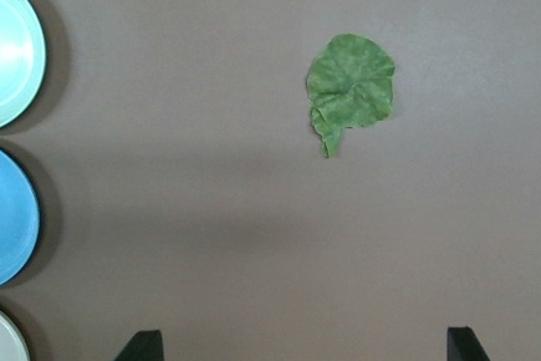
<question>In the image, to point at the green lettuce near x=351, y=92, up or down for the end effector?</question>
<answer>Up from the camera's view.</answer>
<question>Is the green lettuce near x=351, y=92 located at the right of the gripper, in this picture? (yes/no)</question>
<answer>yes</answer>
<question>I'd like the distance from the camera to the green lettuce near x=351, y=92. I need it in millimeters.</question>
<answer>I'd estimate 581 mm.</answer>
